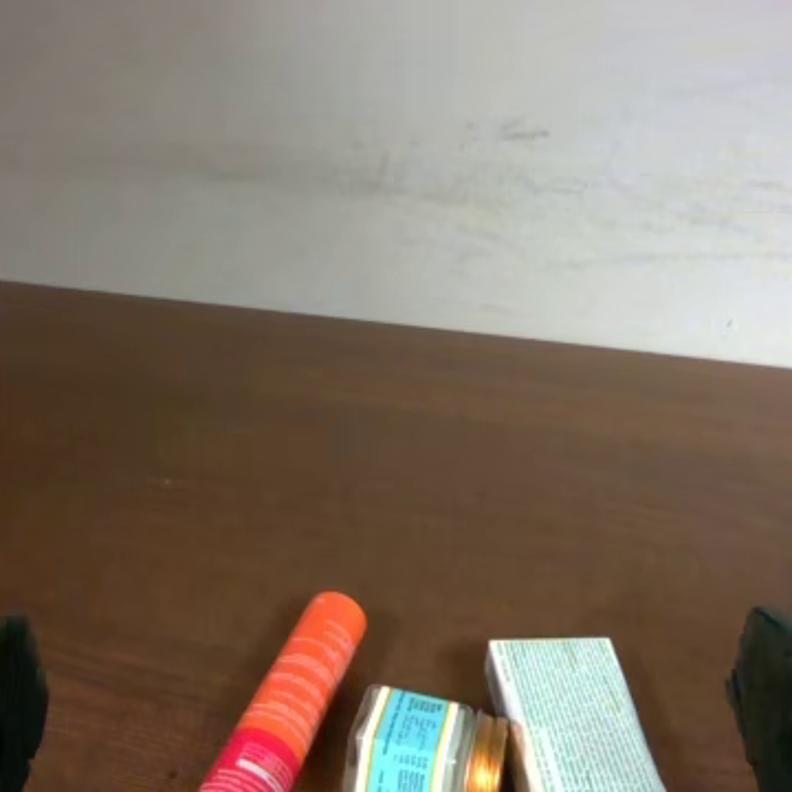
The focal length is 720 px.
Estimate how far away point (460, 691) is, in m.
0.302
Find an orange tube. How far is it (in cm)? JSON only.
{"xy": [265, 755], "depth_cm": 24.0}
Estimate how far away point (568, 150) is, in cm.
54.9
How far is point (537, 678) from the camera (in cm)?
27.5
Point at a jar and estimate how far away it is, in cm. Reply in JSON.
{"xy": [425, 744], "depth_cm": 23.8}
